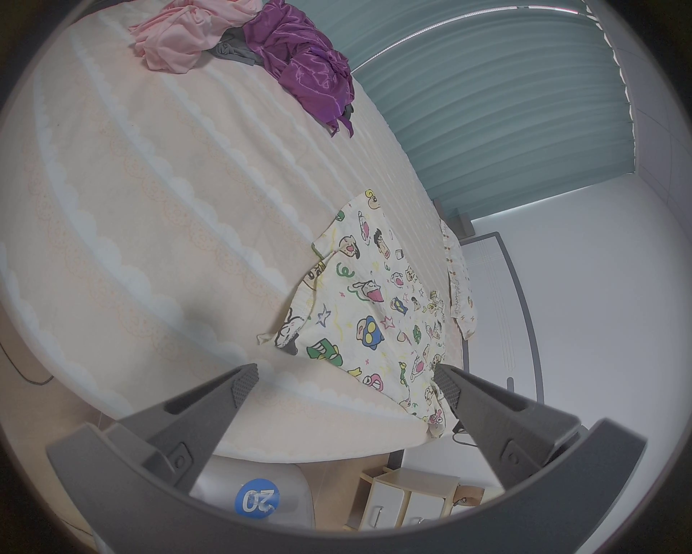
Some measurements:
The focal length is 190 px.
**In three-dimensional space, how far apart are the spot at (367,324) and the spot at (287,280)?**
4.5 inches.

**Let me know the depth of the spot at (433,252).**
31.8 inches.

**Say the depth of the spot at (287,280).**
7.2 inches.

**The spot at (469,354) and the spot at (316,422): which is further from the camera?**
The spot at (469,354).

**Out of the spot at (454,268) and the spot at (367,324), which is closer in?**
The spot at (367,324).

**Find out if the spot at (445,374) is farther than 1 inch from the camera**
Yes.

